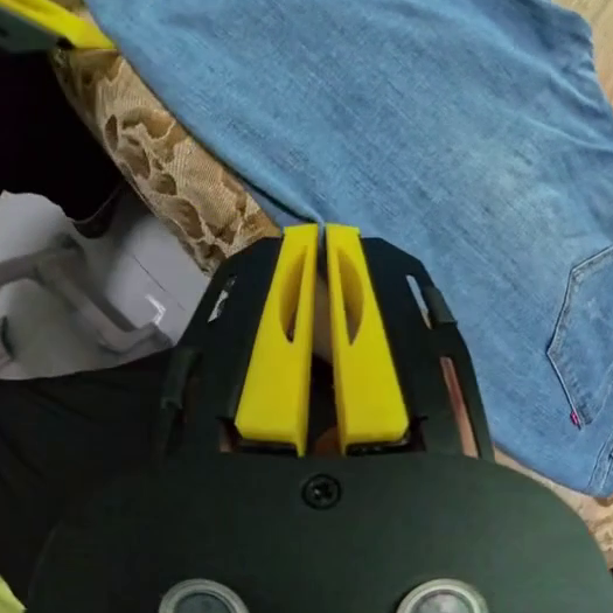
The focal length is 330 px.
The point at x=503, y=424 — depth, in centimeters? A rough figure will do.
21 centimeters or so.
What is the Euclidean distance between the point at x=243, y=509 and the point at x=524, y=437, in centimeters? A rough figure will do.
About 26 centimeters, straight-line.
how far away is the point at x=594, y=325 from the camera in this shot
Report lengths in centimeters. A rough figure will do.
It's roughly 22 centimeters from the lens.
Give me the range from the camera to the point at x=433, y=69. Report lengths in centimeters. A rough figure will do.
It's about 16 centimeters away.
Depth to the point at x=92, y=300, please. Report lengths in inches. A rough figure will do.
It's roughly 24 inches from the lens.
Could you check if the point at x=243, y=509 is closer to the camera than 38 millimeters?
no
